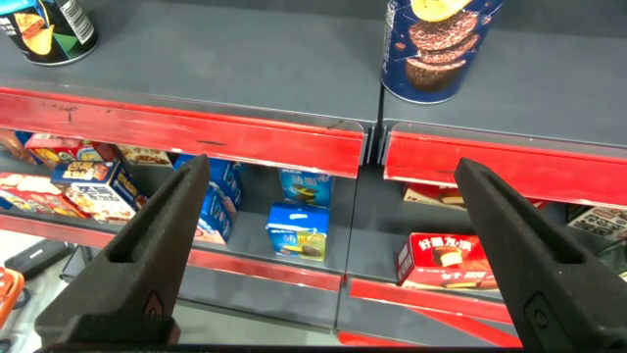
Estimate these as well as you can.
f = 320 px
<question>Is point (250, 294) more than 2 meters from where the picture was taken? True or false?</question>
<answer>False</answer>
